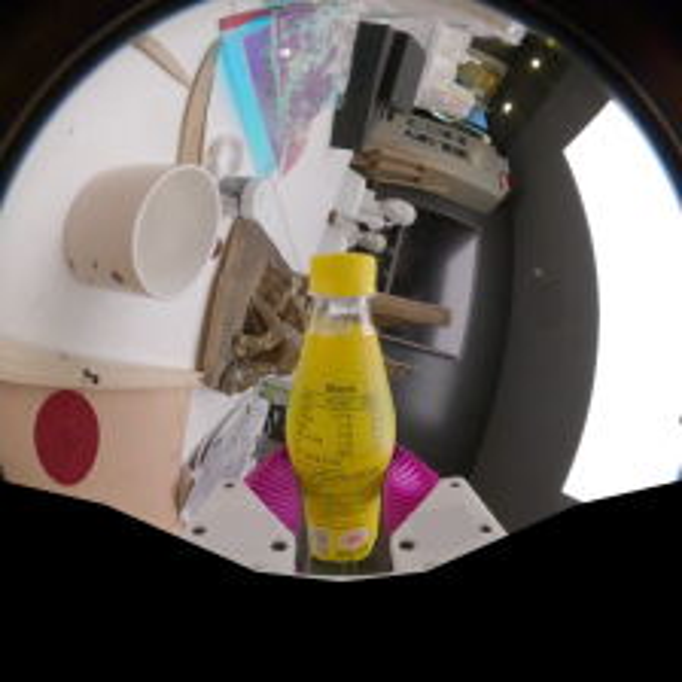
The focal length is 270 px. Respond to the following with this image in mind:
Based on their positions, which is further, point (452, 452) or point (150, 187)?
point (452, 452)

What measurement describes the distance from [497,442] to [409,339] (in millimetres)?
1444

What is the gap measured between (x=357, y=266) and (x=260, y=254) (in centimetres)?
36.0

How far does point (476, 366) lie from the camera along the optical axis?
8.326 ft

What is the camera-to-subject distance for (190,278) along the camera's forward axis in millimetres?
156

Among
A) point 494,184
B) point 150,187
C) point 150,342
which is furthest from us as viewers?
point 494,184

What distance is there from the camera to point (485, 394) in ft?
8.294

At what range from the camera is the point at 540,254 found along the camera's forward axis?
209.9cm

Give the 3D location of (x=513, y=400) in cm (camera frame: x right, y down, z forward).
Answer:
(170.7, 59.8, 220.0)

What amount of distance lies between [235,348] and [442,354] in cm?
236.7

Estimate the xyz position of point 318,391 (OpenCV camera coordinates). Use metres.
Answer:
(-0.009, 0.021, 0.107)

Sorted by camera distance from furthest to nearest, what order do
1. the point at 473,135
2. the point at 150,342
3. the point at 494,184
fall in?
the point at 473,135
the point at 494,184
the point at 150,342

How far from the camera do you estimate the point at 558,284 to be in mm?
1773

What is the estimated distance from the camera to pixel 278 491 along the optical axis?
0.097 meters

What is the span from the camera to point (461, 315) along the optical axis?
2.463m

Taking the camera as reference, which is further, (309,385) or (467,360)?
(467,360)

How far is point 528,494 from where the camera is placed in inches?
58.20

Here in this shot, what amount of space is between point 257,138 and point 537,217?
3187 mm

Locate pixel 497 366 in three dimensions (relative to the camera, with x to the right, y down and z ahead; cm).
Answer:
(171.4, 29.2, 255.3)

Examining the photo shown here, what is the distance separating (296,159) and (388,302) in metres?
0.318

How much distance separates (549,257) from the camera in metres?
1.930

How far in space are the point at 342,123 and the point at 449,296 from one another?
216.9cm

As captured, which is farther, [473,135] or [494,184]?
[473,135]
